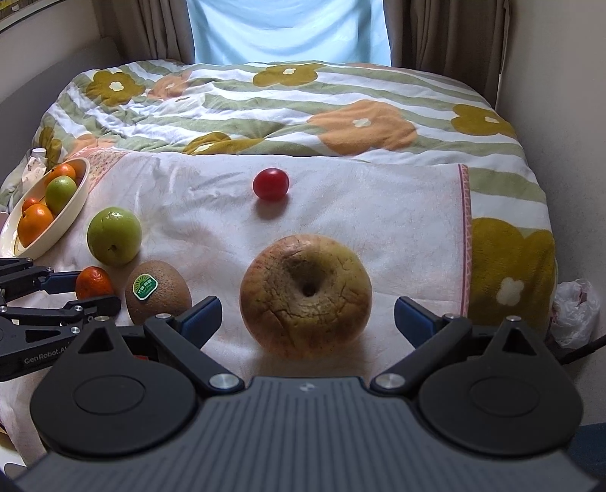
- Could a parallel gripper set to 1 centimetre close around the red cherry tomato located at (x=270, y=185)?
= nope
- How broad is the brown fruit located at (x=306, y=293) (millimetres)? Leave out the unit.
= 67
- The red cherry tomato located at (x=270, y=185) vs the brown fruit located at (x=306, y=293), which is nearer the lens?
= brown fruit
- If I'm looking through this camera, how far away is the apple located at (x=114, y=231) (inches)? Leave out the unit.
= 7.8
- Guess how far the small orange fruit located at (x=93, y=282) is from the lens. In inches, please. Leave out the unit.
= 7.0
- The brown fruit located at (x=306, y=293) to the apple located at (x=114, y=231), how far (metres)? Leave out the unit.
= 0.174
